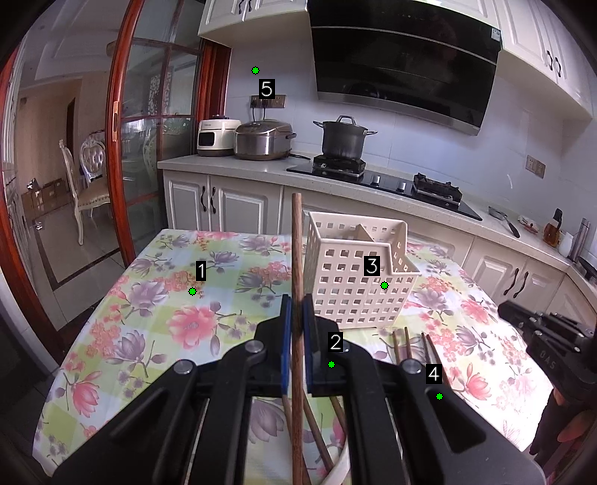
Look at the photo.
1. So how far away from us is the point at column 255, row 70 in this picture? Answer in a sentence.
The point at column 255, row 70 has a depth from the camera of 47.6 inches.
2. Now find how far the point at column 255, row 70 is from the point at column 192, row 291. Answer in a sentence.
The real-world distance between the point at column 192, row 291 and the point at column 255, row 70 is approximately 60.3 inches.
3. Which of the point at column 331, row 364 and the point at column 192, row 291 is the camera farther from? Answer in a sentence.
Of the two, the point at column 331, row 364 and the point at column 192, row 291, the farther is the point at column 192, row 291.
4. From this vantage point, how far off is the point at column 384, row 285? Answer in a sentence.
The distance from the camera to the point at column 384, row 285 comes out to 11.0 inches.
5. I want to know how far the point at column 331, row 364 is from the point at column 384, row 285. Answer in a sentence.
As the crow flies, the point at column 331, row 364 to the point at column 384, row 285 is 9.1 inches.
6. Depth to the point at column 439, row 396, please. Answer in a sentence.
The point at column 439, row 396 appears at a camera distance of 1.8 inches.
